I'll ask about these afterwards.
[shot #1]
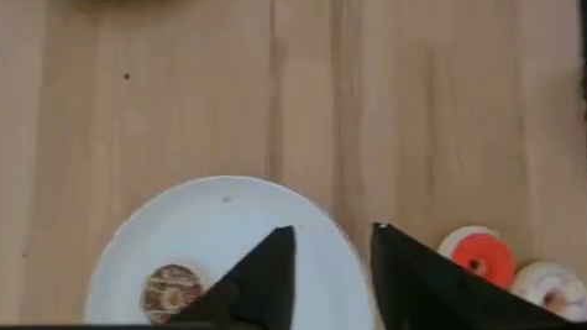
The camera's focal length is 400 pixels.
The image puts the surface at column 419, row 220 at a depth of 12 inches.
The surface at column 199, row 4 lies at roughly 14 inches from the camera.
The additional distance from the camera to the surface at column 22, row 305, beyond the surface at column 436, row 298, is 10 inches.
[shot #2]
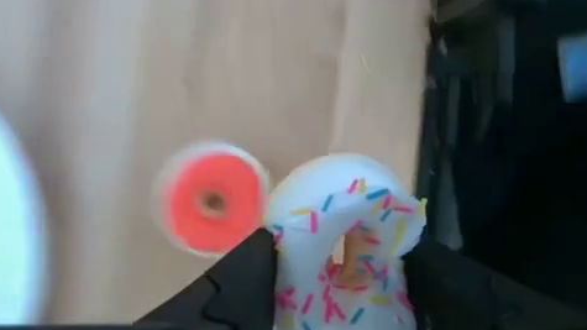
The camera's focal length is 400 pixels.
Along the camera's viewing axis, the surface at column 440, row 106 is 9 inches out.
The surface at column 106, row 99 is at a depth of 8 inches.
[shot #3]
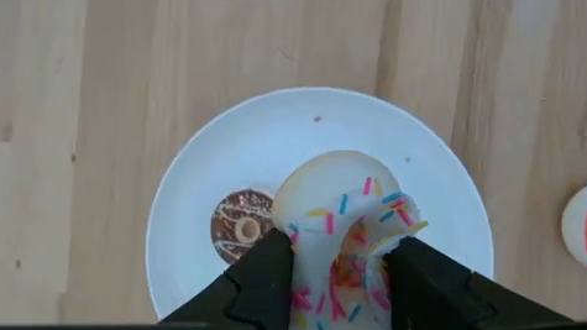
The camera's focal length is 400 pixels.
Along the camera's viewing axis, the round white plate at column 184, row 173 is 10 inches out.
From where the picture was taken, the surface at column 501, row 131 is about 9 inches away.
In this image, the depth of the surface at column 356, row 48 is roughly 10 inches.
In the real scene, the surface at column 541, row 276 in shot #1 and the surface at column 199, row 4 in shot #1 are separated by 14 inches, point to point.
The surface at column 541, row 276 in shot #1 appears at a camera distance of 11 inches.
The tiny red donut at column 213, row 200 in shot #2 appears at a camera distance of 7 inches.
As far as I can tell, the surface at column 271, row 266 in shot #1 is 3 inches from the camera.
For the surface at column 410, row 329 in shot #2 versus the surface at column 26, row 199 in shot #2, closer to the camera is the surface at column 410, row 329 in shot #2.
